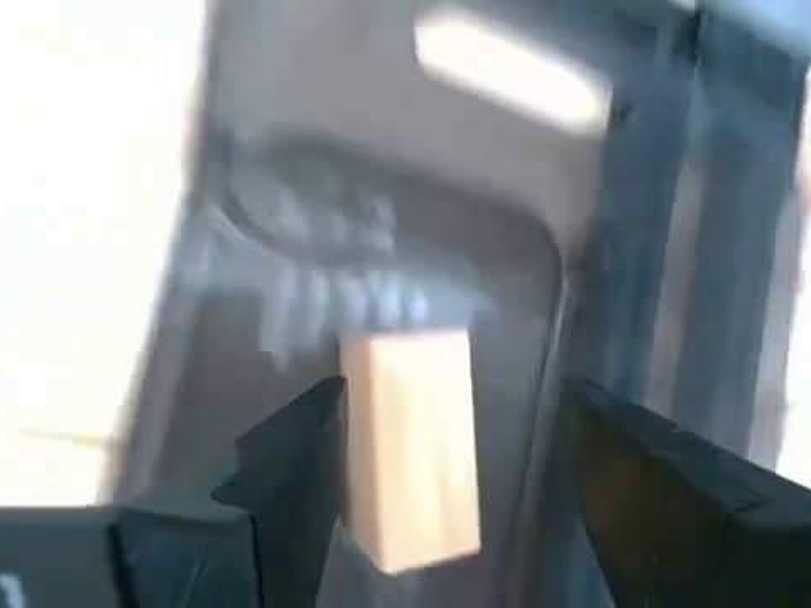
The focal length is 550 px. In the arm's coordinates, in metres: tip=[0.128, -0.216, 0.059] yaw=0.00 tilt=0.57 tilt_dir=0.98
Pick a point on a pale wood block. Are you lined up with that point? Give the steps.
Pale wood block: at (414, 488)
Spot straight below the gripper: (402, 391)
Error right in the picture ≈ 0.004 m
Error up in the picture ≈ -0.025 m
Picture right, in the arm's axes = (cos(yaw), sin(yaw)) = (cos(0.00), sin(0.00)) = (1.000, 0.000)
Picture up, in the arm's axes = (-sin(yaw), cos(yaw)) = (0.000, 1.000)
Move = error right × picture right + error up × picture up = 0.004 × (1.000, 0.000) + (-0.025) × (0.000, 1.000) = (0.004, -0.025) m
New position = tip + move = (0.128, -0.216) + (0.004, -0.025) = (0.132, -0.241) m
Length of the move = √(0.004² + (-0.025)²) = 0.025 m
Lined up (within 0.02 m)? 0.025 ≥ 0.02, so no
